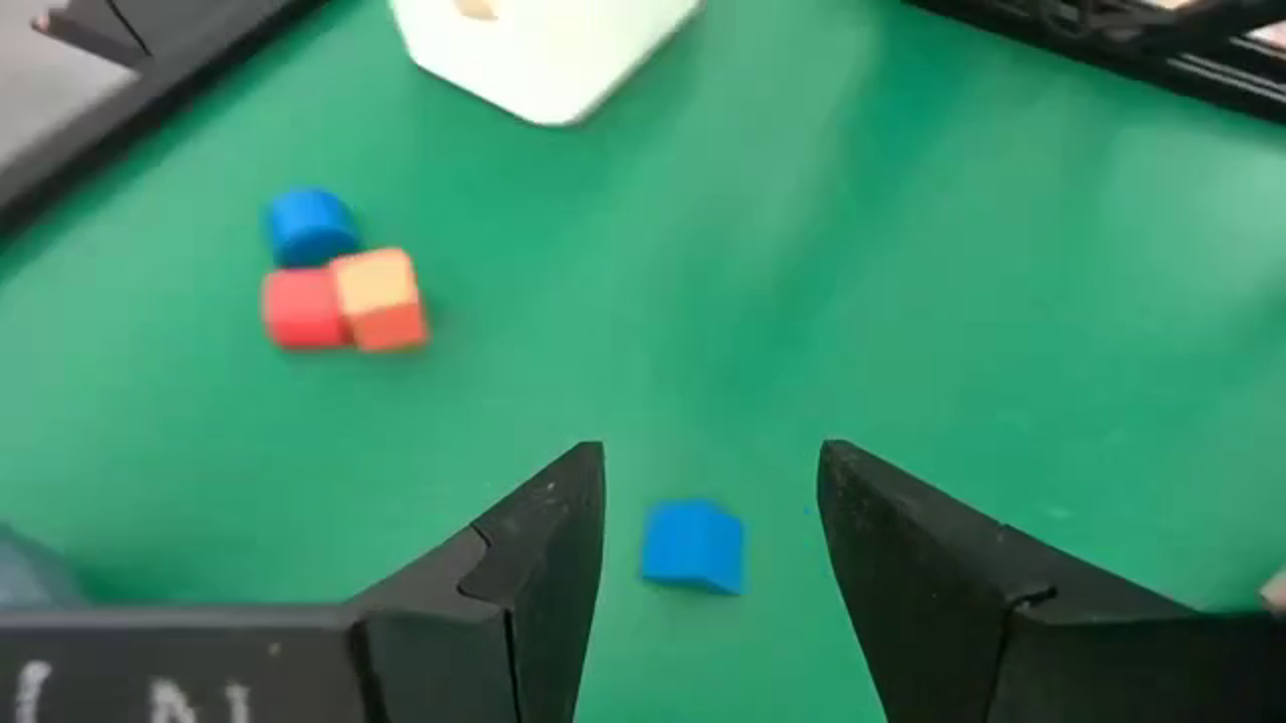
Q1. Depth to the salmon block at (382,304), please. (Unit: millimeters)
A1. Around 267 millimeters.

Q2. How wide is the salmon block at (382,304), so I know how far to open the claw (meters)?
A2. I'd put it at 0.03 meters.

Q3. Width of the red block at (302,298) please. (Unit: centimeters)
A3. Around 3 centimeters across.

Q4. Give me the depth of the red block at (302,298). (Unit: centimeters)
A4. 28 centimeters, roughly.

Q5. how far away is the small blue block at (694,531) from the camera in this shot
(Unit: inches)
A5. 10 inches from the camera.

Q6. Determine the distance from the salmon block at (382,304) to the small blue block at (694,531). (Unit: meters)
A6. I'd say 0.16 meters.

